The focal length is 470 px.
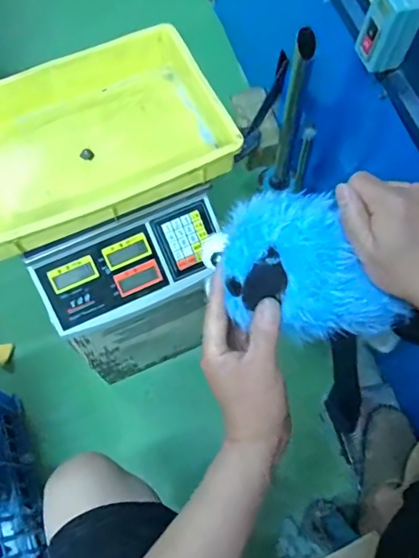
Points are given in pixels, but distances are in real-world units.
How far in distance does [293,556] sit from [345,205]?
723 mm

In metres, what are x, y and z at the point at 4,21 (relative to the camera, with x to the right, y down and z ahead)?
(-0.871, -1.093, 1.990)

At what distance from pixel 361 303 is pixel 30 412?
2.694ft

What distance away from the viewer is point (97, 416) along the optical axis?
0.956 m

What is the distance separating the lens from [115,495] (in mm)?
553

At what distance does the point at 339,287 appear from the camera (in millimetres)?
400

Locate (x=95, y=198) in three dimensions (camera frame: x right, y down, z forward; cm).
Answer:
(-14.8, -10.4, 60.8)

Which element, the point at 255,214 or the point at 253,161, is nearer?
the point at 255,214

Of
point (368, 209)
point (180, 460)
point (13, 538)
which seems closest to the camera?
point (368, 209)

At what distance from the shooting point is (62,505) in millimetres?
558

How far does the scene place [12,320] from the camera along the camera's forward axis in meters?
1.054

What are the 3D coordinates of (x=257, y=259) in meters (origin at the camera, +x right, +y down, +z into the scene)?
(0.039, -0.016, 0.382)

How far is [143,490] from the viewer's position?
1.937ft

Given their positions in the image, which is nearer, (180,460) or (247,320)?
(247,320)

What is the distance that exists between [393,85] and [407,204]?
1.419 ft

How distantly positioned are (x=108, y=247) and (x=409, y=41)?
0.504 meters

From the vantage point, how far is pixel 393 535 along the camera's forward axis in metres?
0.545

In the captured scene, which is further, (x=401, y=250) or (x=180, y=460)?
(x=180, y=460)

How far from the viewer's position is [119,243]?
2.068ft

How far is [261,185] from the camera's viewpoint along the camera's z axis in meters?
1.141

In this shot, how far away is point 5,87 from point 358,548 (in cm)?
75.9

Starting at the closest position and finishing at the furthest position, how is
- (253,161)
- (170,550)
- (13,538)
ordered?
(170,550)
(13,538)
(253,161)

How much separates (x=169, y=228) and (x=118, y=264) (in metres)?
0.085
